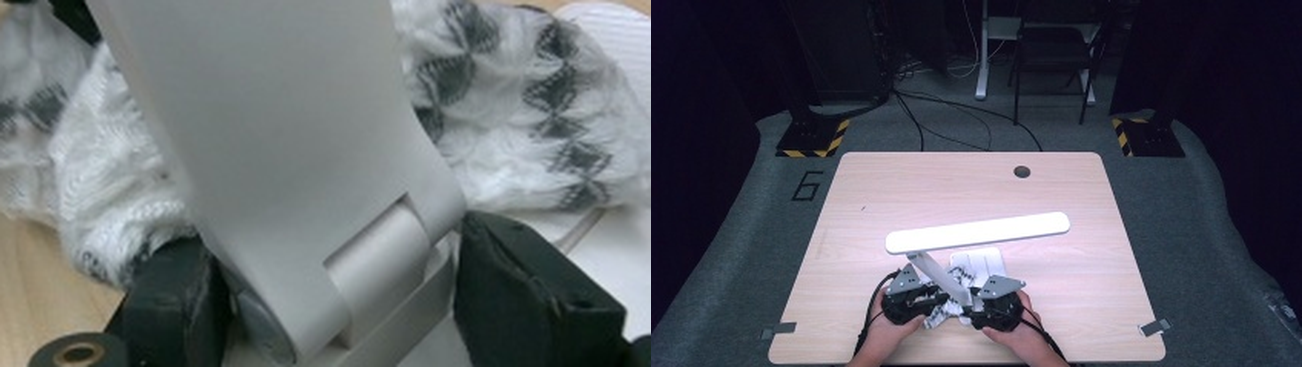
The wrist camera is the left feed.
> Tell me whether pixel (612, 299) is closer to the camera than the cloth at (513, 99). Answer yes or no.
yes
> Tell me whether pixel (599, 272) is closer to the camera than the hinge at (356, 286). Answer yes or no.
no
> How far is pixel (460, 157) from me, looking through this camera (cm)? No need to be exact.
About 12 centimeters from the camera.
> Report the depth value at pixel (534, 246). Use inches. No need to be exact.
That's 3 inches.
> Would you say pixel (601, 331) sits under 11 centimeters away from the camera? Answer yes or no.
yes
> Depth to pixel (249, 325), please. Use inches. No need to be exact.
Estimated at 3 inches.
